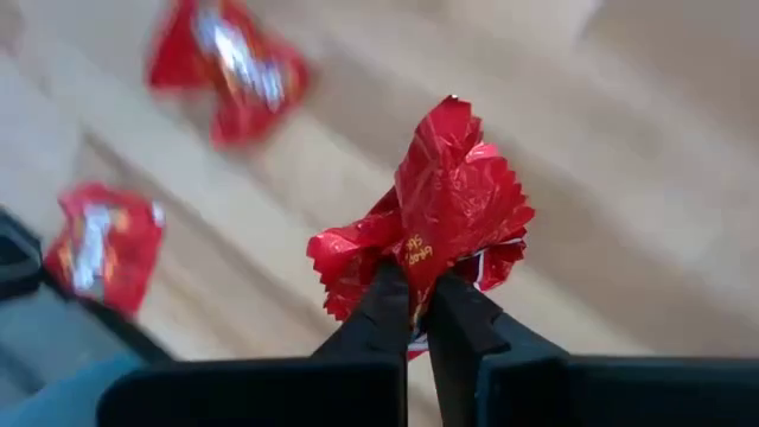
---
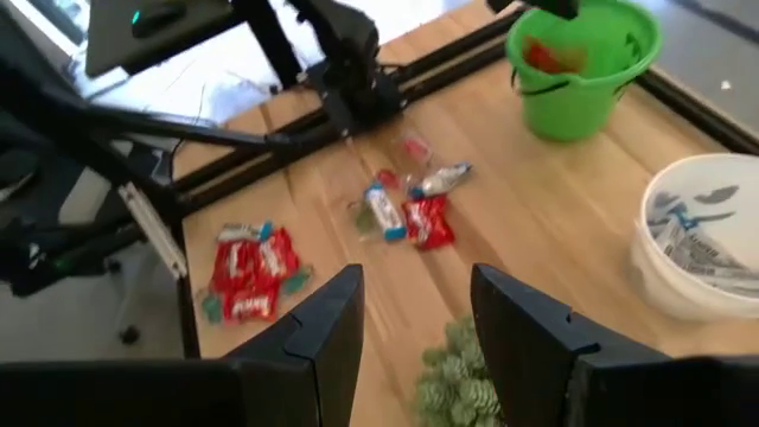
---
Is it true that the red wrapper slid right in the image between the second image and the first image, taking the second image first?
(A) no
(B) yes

A

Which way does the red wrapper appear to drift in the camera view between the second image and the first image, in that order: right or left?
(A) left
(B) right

A

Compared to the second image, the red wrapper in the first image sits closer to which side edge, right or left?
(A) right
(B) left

B

